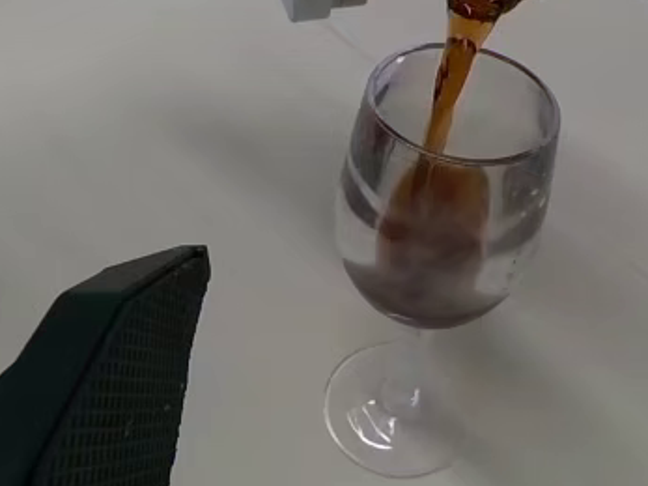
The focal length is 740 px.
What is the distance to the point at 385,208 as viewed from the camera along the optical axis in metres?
0.223

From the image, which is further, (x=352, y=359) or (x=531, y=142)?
(x=352, y=359)

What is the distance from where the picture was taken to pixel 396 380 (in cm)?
35.2

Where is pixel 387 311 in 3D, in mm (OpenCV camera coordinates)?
(22, 23, 252)

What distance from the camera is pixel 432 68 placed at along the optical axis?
231 mm

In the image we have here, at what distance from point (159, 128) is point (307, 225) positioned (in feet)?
0.392

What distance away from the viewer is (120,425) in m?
0.075

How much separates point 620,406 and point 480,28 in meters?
0.212

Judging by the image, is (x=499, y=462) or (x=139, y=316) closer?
(x=139, y=316)

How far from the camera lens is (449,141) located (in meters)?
0.240

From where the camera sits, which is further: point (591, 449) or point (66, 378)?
point (591, 449)

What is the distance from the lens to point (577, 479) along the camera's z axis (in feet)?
1.065

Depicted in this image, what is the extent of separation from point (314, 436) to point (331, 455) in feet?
0.037

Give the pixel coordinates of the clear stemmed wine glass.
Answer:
(437,255)

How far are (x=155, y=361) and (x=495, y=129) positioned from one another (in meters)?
0.175

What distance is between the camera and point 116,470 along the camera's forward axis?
0.074m

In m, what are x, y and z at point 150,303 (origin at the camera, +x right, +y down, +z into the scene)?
(-0.019, 0.007, 0.083)

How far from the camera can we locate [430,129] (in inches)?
9.39
